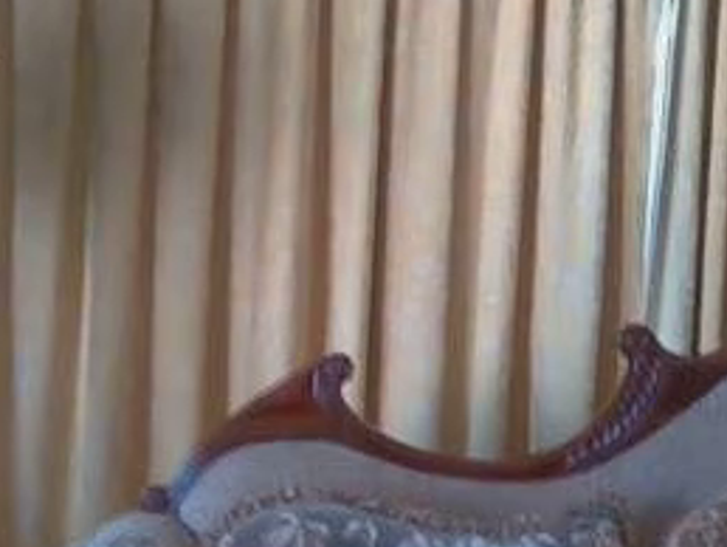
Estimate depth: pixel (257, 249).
2590 millimeters or so.
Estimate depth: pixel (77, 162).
2583 millimeters or so.
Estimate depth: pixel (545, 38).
2590 millimeters or so.
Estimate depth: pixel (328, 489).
1912 millimeters or so.
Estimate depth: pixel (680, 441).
2019 millimeters or so.
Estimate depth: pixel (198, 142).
2590 millimeters or so.
